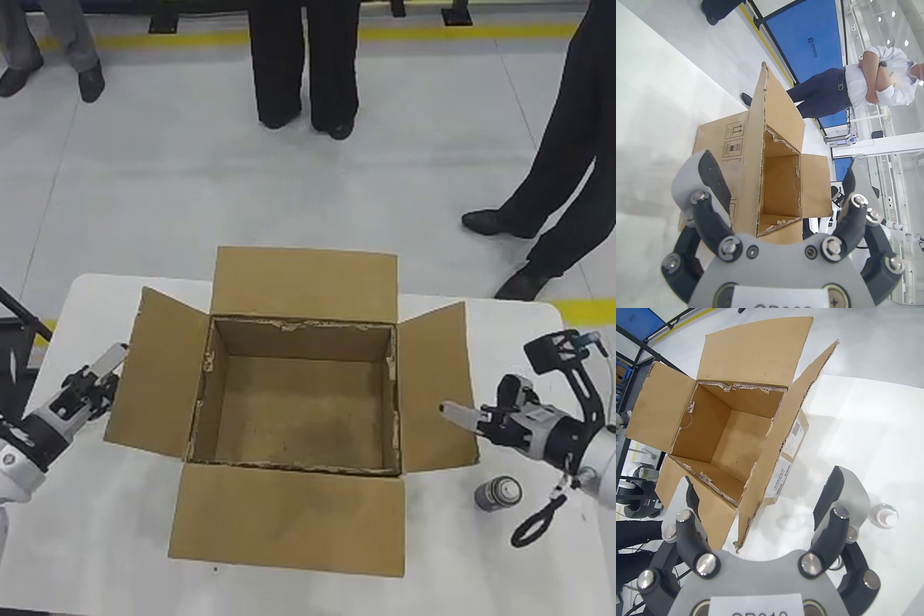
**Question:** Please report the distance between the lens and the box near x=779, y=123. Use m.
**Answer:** 0.37 m.

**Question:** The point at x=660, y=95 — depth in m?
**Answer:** 0.29 m.

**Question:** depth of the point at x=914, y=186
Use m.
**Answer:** 4.23 m.

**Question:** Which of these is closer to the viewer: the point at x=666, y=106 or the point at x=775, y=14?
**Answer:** The point at x=666, y=106.

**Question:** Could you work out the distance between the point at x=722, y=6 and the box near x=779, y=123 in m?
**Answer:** 1.38 m.

